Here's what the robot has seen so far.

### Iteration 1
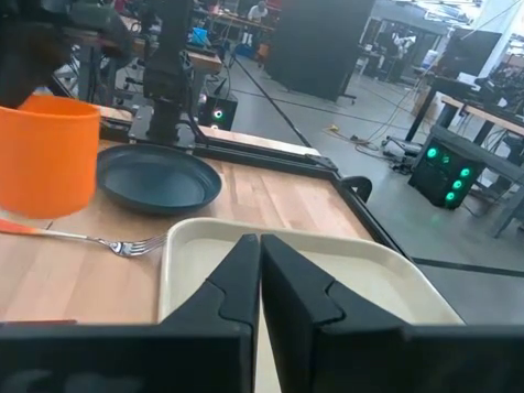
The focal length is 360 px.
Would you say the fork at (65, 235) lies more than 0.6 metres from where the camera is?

No.

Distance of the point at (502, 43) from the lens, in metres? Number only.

3.57


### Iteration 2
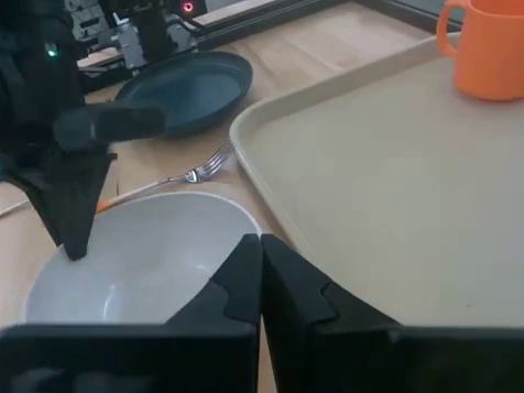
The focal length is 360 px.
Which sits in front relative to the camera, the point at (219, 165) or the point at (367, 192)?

point at (367, 192)

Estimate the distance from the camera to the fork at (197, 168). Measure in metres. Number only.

0.39


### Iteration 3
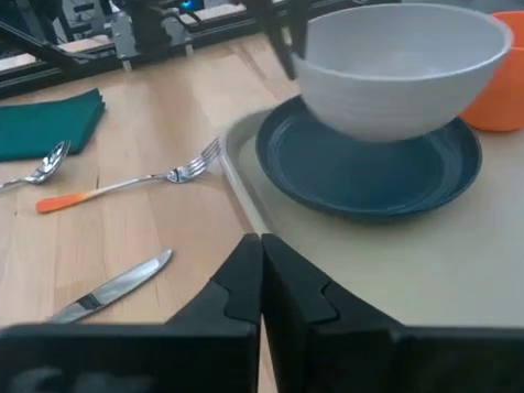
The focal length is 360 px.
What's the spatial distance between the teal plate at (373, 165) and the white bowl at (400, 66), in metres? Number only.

0.09


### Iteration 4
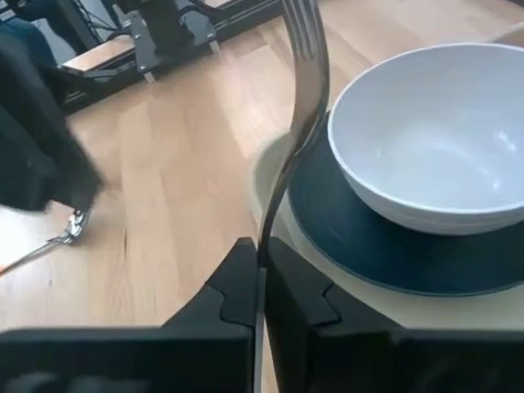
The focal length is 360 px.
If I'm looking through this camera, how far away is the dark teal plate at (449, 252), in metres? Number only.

0.25

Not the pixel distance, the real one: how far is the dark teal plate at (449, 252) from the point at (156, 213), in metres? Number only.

0.26


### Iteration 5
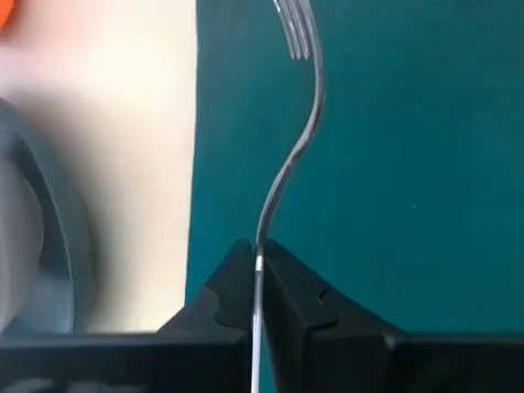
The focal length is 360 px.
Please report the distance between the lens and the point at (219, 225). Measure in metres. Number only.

0.15

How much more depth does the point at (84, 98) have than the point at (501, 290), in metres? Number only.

0.07

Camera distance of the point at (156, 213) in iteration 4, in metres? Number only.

0.36

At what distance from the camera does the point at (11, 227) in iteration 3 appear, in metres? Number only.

0.34

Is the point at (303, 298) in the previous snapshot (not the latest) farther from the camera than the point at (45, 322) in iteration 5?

No.

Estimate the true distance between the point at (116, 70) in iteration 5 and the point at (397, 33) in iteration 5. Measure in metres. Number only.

0.12

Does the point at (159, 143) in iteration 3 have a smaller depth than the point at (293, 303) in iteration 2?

No.

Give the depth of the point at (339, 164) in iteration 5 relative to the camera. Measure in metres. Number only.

0.12

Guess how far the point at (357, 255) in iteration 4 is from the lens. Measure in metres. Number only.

0.26

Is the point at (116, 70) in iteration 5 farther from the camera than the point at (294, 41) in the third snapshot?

No.

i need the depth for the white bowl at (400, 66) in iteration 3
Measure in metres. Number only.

0.33

